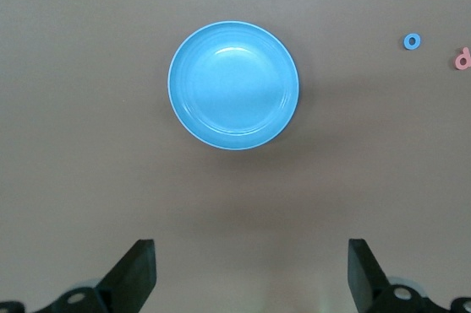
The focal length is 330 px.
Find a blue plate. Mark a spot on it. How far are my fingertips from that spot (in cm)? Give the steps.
Where the fingertips would meet: at (252, 246), depth ≈ 16.4 cm
Blue plate: at (233, 81), depth ≈ 51.2 cm
Ahead = object depth − fingertip depth = 51.2 − 16.4 = 34.8 cm
Right of the fingertips ≈ -5.1 cm
Down from the fingertips ≈ -12.7 cm
Distance = √(ahead² + right² + down²) = √(34.8² + (-5.1)² + (-12.7)²) = 37.4 cm
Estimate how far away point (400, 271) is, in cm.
61.2
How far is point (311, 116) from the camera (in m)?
0.533
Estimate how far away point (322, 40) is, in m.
0.500
